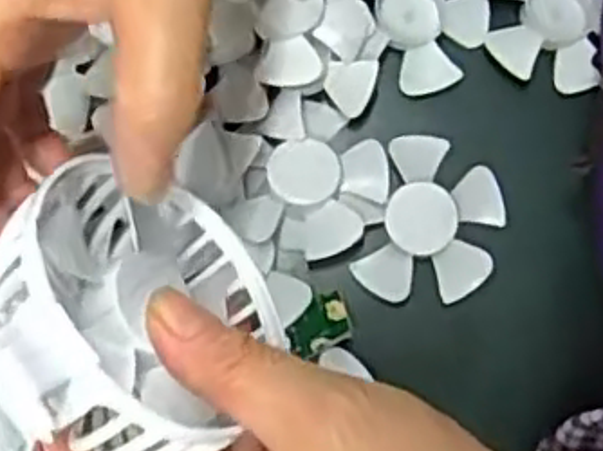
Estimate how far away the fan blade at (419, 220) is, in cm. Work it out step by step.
Edges: (441, 138), (389, 304)
Physical size ≈ 7.4 cm
Size in the image = √((441 - 389)² + (304 - 138)²) = 174 px
Focal length ≈ 1010 px
Depth = focal length · physical size / size in the image = 1010 · 7.4 / 174 = 43.0 cm
